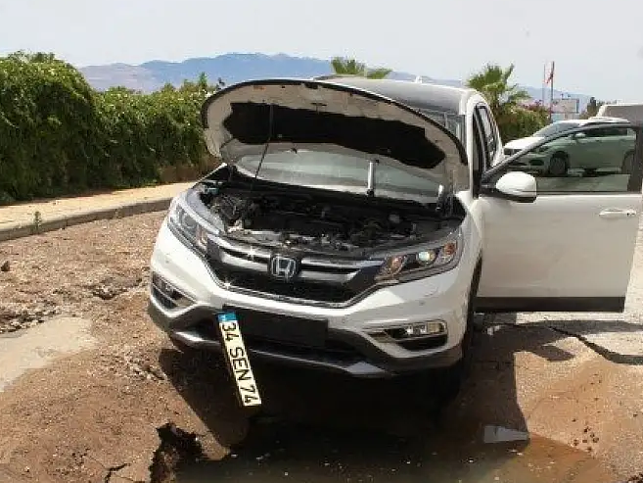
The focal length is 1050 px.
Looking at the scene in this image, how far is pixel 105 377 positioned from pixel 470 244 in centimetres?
220

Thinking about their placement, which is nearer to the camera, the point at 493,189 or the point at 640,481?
the point at 640,481

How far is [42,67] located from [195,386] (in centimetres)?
968

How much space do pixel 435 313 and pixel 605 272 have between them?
219cm

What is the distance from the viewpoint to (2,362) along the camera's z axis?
20.2 ft

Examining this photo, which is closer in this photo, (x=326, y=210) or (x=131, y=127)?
(x=326, y=210)

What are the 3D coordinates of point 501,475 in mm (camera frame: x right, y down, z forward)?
(928, 1205, 5353)

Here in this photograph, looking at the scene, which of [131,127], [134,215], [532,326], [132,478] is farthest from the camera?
[131,127]

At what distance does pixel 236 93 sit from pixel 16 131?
8.50 m

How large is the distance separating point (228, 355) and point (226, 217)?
3.18ft

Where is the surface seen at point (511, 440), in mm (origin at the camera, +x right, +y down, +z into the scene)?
(1080, 1130, 5913)

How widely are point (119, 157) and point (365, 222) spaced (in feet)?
39.8

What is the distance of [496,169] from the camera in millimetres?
6815

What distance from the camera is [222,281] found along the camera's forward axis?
559 cm

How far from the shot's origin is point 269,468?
5363 mm

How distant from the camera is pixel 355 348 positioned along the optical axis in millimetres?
5352

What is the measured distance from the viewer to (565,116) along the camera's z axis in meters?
54.5

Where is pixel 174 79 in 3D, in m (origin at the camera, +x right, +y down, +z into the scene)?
(-3.53, -3.89, 25.37)

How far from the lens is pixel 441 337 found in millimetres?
5540

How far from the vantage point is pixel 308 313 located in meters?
5.35

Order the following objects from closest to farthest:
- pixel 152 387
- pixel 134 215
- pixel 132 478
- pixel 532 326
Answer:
1. pixel 132 478
2. pixel 152 387
3. pixel 532 326
4. pixel 134 215

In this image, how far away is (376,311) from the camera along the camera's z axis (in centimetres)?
533
